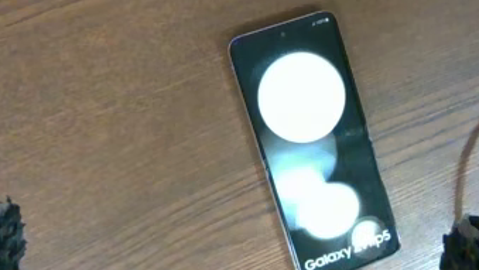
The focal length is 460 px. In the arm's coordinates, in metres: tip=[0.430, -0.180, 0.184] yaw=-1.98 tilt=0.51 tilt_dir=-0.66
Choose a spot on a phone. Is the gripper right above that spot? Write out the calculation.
Phone: pixel (288, 57)
Going straight down, the gripper lands at: (199, 140)
Offset right in the picture ≈ 0.054 m
Offset up in the picture ≈ 0.052 m
Picture right, in the arm's axes = (cos(yaw), sin(yaw)) = (cos(-1.98), sin(-1.98)) = (-0.398, -0.917)
Picture up, in the arm's axes = (-sin(yaw), cos(yaw)) = (0.917, -0.398)
Move = offset right × picture right + offset up × picture up = 0.054 × (-0.398, -0.917) + 0.052 × (0.917, -0.398) = (0.026, -0.070) m
New position = tip + move = (0.430, -0.180) + (0.026, -0.070) = (0.456, -0.250) m
Length of the move = √(0.026² + (-0.070)²) = 0.075 m
Lined up (within 0.02 m)? 0.075 ≥ 0.02, so no
